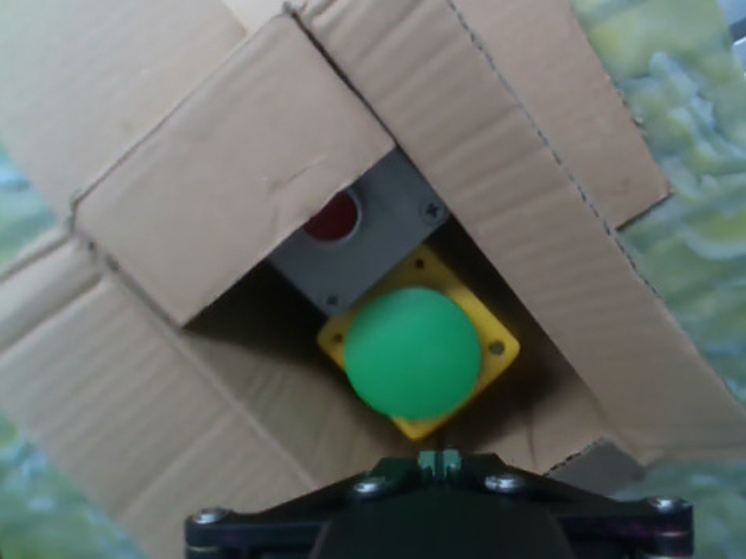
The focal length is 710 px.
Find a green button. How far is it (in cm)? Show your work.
Position in the image: (414, 353)
Edges: (346, 353), (480, 353)
Apparent span = 480 - 346 = 134 px
Actual span ≈ 5.6 cm
Distance from the camera = focal length * actual span / apparent span = 710 * 5.6 / 134 = 29.7 cm
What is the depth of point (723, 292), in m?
0.39
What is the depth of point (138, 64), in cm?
35.3
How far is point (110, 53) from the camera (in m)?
0.35
